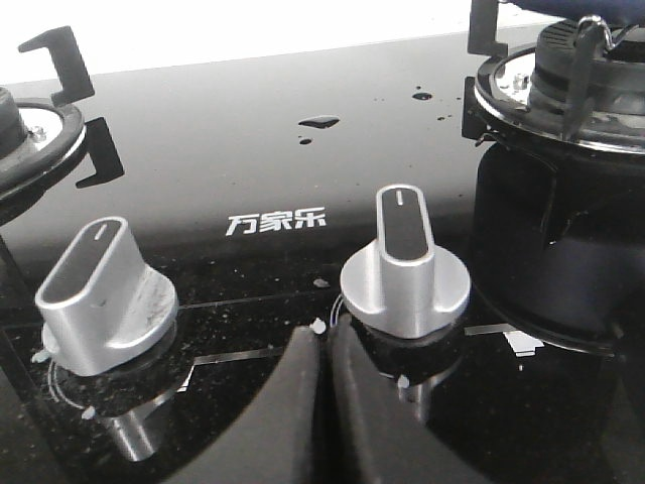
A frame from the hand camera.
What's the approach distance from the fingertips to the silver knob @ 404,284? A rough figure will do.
about 3 cm

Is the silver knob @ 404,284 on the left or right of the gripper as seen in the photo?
right

